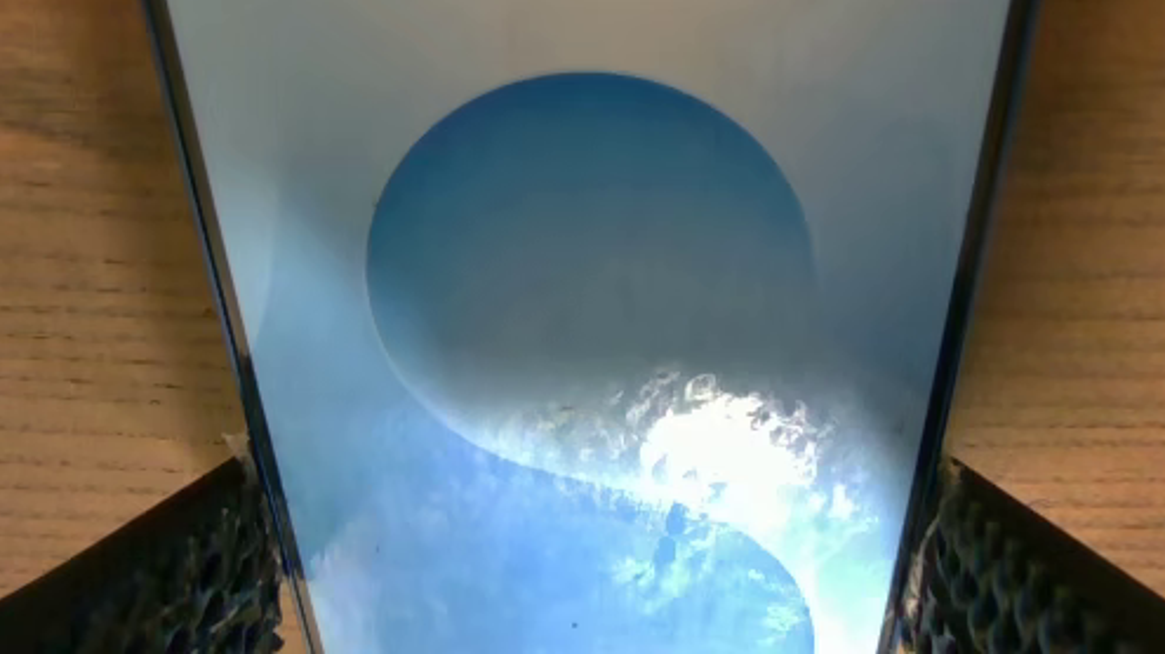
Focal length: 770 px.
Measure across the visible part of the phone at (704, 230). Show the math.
True span ≈ 7.8 cm
Edge pixels: (203, 230), (982, 230)
Apparent span = 982 - 203 = 779 px
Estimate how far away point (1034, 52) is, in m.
0.073
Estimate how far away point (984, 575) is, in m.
0.082
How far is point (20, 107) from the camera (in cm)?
7.4
